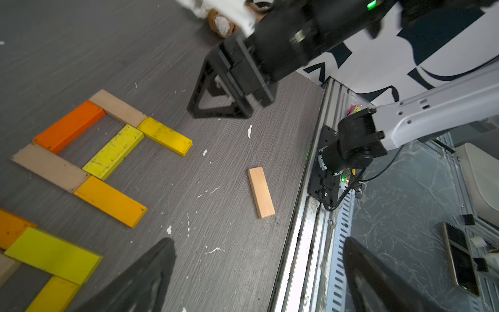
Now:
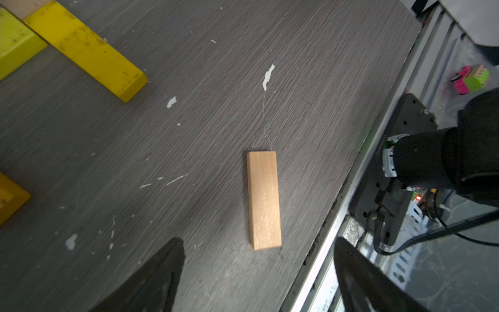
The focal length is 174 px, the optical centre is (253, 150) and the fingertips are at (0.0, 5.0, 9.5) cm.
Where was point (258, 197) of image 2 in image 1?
[258, 191]
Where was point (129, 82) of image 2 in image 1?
[186, 146]
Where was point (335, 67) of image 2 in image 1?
[283, 119]
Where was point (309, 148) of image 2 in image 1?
[279, 163]
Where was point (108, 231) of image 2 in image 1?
[186, 222]
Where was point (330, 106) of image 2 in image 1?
[285, 140]
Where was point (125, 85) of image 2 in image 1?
[185, 147]
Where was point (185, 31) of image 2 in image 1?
[204, 117]
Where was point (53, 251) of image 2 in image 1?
[161, 235]
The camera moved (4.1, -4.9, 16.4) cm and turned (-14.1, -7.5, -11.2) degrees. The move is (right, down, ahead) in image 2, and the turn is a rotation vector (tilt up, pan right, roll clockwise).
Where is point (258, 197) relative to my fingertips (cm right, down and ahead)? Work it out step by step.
Match in image 1: (258, 191)
Lens distortion: small
Without the rotation = (258, 191) rotated by (14.1, 7.5, 11.2) degrees = (277, 150)
Parallax in y = 150 − 197 = -47 px
Pixels from centre = 150 − 150 = 0 px
Depth = (focal length × move down − pixels from centre × move ahead) / parallax = (174 × (-4.9) − 0 × 16.4) / (-47) = (-852.6 − 0) / (-47) = -852.6 / (-47) = 18.1 cm
Right of the camera ≈ 0.4 cm
Down from the camera ≈ 4.6 cm
From the fingertips = (right, down, depth) − fingertips = (0.4, 4.6, 18.1) − (0.0, 5.0, 9.5) = (0.4, -0.4, 8.6) cm
Between the fingers? no
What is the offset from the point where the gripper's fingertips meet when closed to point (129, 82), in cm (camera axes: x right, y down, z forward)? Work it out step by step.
Match in image 1: (186, 146)
Lens distortion: small
Without the rotation = (186, 146) rotated by (14.1, 7.5, 11.2) degrees = (215, 92)
Parallax in x = 215 − 129 = 86 px
Pixels from centre = 215 − 253 = -38 px
Depth = (focal length × move right − pixels from centre × move ahead) / parallax = (174 × 4.1 − (-38) × 16.4) / 86 = (713.4 − (-623.2)) / 86 = 1336.6 / 86 = 15.5 cm
Right of the camera ≈ -11.1 cm
Down from the camera ≈ -5.7 cm
From the fingertips = (right, down, depth) − fingertips = (-11.1, -5.7, 15.5) − (0.0, 5.0, 9.5) = (-11.1, -10.7, 6.0) cm
Between the fingers? no
